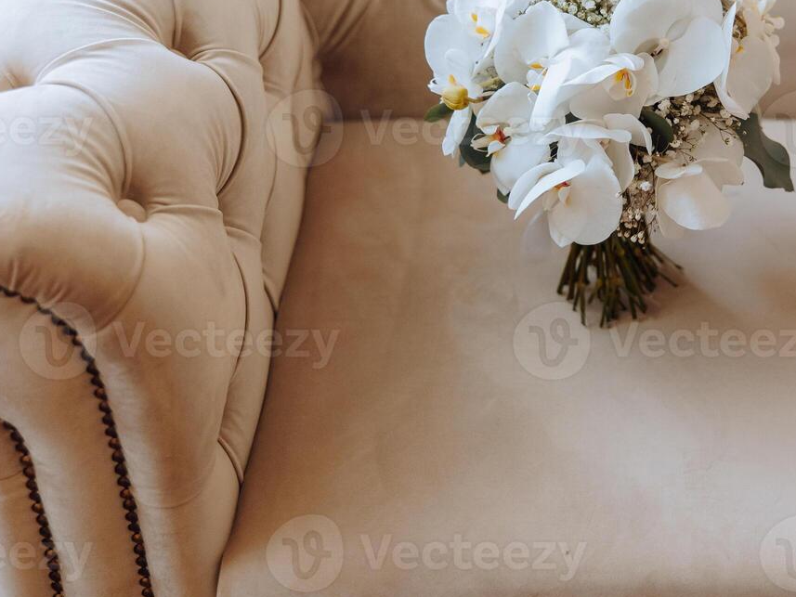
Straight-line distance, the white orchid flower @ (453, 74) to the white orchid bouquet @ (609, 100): 12.1 cm.
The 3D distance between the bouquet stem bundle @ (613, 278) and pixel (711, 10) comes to 22.9 cm.
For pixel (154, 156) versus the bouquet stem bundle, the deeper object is the bouquet stem bundle.
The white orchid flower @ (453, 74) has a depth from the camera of 110.4 cm.
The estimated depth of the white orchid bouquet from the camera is 105.2 cm.
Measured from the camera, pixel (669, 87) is 106.8 cm away.
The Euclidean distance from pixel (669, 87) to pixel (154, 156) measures 33.7 cm.
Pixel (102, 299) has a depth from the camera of 95.4 cm.
